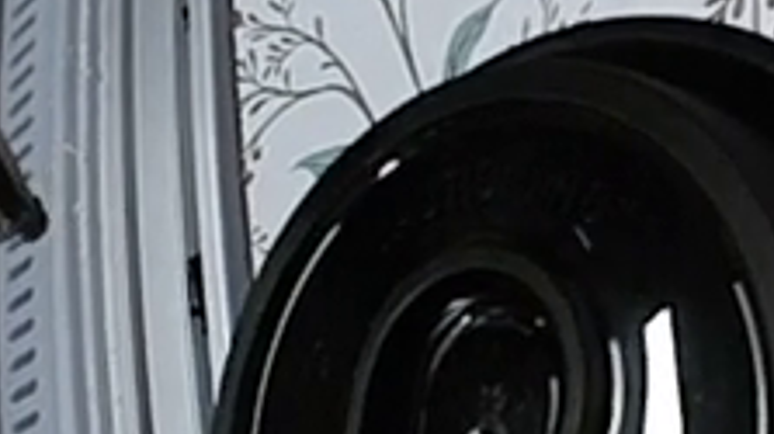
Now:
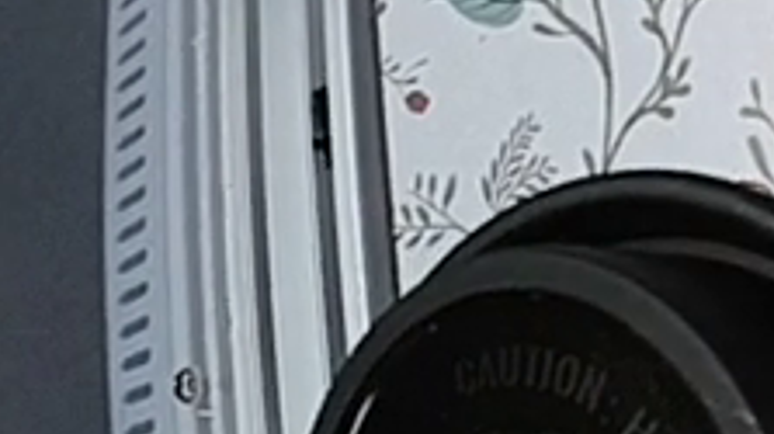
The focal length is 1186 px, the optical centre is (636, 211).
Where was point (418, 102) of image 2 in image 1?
hidden
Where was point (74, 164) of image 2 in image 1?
out of view
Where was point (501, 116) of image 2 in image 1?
hidden
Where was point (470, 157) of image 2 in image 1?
hidden
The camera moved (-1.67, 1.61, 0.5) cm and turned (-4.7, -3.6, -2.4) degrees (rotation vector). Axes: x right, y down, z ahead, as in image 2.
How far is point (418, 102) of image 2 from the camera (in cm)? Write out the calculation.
Match in image 1: hidden, so can't triangulate
Depth by eye ≈ 30.1 cm
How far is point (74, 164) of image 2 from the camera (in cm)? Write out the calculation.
Match in image 1: out of view, so can't triangulate
Depth by eye ≈ 40.1 cm
